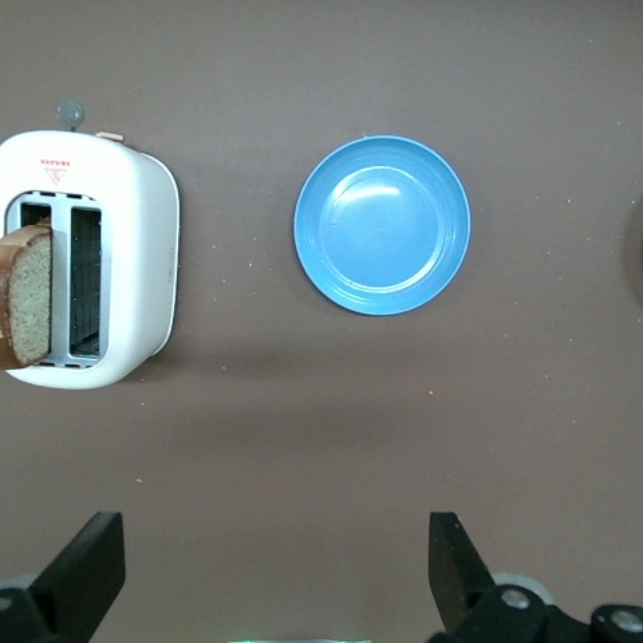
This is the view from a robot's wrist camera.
Query: After a top-bottom mirror of this image, would the toaster sit in the left or right half?
Result: Left.
Query: Moving the toaster away from the photo's centre by pulling: which side is the puller on, left or right?
Result: Left.
